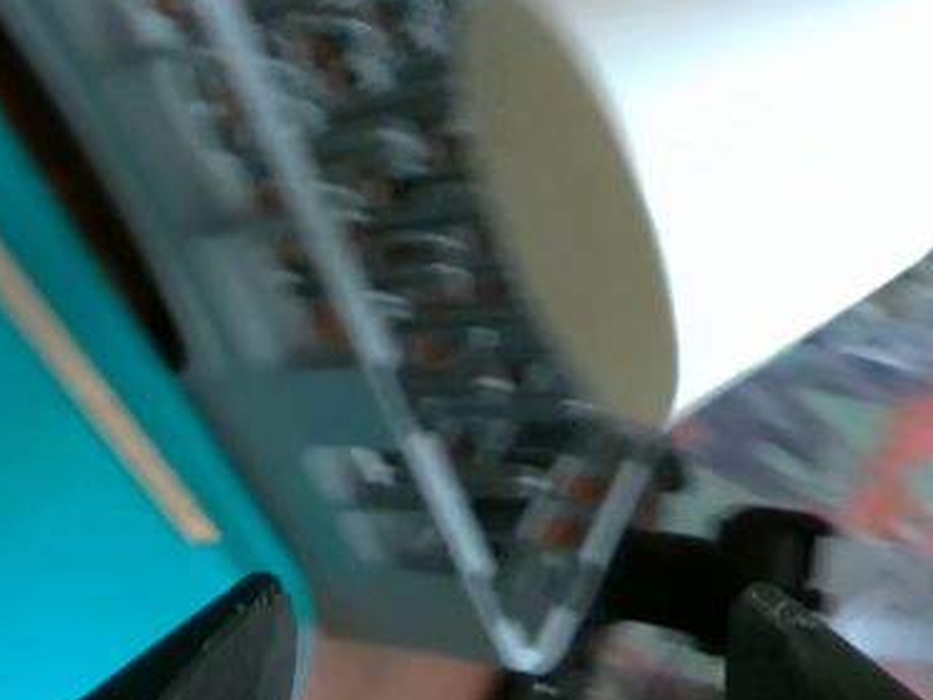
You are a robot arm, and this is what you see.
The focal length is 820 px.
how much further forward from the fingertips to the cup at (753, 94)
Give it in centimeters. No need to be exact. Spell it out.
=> Five centimetres.
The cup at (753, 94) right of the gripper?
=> Yes.
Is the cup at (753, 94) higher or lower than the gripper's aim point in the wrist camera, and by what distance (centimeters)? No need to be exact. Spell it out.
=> Five centimetres up.
